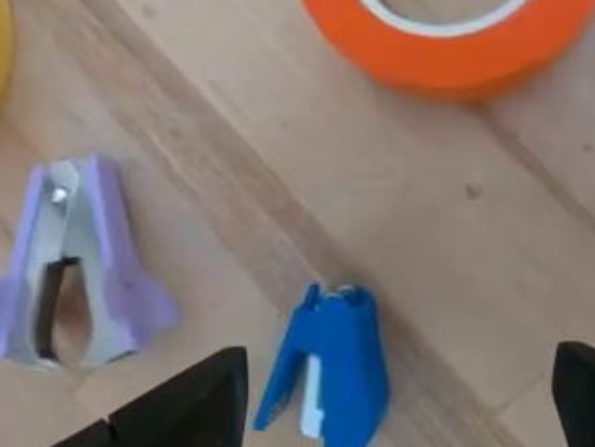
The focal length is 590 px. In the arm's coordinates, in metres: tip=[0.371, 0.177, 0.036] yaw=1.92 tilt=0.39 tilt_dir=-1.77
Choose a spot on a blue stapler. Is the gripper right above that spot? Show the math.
Blue stapler: at (333, 347)
Spot straight below the gripper: (430, 325)
Gap right in the image ≈ -0.018 m
Gap up in the image ≈ -0.002 m
Image right, in the arm's axes = (cos(yaw), sin(yaw)) = (cos(1.92), sin(1.92)) = (-0.342, 0.940)
Image up, in the arm's axes = (-sin(yaw), cos(yaw)) = (-0.940, -0.342)
Move = gap right × image right + gap up × image up = -0.018 × (-0.342, 0.940) + (-0.002) × (-0.940, -0.342) = (0.008, -0.016) m
Target = tip + move = (0.371, 0.177) + (0.008, -0.016) = (0.379, 0.161) m
Distance to move = √(0.008² + (-0.016)²) = 0.018 m
Lined up (within 0.02 m)? 0.018 < 0.02, so yes
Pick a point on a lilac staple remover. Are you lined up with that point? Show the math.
Lilac staple remover: at (73, 225)
Spot straight below the gripper: (430, 325)
Gap right in the image ≈ -0.089 m
Gap up in the image ≈ 0.022 m
Image right, in the arm's axes = (cos(yaw), sin(yaw)) = (cos(1.92), sin(1.92)) = (-0.342, 0.940)
Image up, in the arm's axes = (-sin(yaw), cos(yaw)) = (-0.940, -0.342)
Move = gap right × image right + gap up × image up = -0.089 × (-0.342, 0.940) + 0.022 × (-0.940, -0.342) = (0.010, -0.091) m
Target = tip + move = (0.371, 0.177) + (0.010, -0.091) = (0.381, 0.086) m
Distance to move = √(0.010² + (-0.091)²) = 0.092 m
Lined up (within 0.02 m)? 0.092 ≥ 0.02, so no
